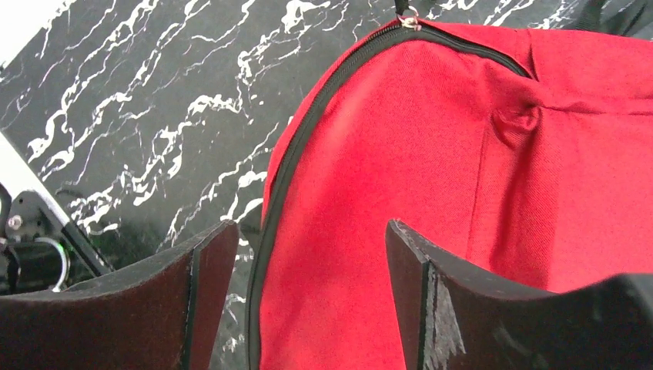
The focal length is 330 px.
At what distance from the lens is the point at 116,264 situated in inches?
14.94

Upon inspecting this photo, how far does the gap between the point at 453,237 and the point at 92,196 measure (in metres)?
0.402

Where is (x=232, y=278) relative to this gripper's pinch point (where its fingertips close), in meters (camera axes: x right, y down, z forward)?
(-0.092, 0.078, 0.204)

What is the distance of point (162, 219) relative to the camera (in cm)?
37.5

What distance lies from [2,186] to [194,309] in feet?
1.527

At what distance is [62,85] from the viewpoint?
0.418 metres

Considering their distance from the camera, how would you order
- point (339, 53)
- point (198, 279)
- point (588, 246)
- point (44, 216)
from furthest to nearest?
point (44, 216) → point (339, 53) → point (588, 246) → point (198, 279)

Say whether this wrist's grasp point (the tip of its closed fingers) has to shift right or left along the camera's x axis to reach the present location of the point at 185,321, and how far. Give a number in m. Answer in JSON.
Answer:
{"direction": "left", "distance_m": 0.033}

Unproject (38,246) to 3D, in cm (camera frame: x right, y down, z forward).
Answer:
(-31.8, 6.3, 36.3)

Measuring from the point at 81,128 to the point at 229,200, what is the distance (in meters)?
0.220

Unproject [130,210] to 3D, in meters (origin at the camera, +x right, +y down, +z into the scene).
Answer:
(-0.227, 0.026, 0.383)

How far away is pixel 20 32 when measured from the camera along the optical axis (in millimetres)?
439

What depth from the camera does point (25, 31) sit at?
0.437 m

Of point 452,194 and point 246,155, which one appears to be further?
point 246,155

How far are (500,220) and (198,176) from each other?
305 millimetres

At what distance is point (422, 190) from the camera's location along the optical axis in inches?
10.97

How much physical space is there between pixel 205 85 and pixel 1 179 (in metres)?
0.297

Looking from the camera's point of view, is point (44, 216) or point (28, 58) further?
point (28, 58)

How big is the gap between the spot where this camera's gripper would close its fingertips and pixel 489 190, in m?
0.188

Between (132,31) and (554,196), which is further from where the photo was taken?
(132,31)

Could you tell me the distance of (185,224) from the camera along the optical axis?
369mm

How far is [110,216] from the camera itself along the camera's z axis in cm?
38.7

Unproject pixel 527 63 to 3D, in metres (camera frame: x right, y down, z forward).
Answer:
(0.162, -0.101, 0.268)

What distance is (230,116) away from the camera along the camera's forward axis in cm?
37.3

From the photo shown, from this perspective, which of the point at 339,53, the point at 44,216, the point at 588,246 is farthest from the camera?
the point at 44,216

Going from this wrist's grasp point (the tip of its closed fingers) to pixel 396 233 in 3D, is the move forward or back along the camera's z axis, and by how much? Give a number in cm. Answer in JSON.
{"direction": "back", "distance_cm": 2.1}

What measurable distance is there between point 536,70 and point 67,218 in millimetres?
516
